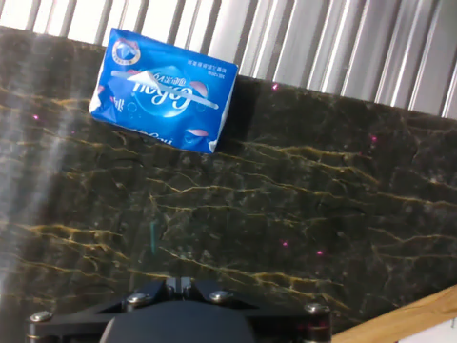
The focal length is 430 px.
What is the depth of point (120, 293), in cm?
49.0
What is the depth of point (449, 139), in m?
0.487
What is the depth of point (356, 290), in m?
0.489
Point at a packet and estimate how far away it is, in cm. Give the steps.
Location: (163, 90)
Edges: (99, 72), (227, 112)
Apparent size = sqrt((227 - 99)^2 + (112 - 72)^2) = 134 px
Actual size ≈ 13.8 cm
Depth = focal length * actual size / apparent size = 430 * 13.8 / 134 = 44.3 cm
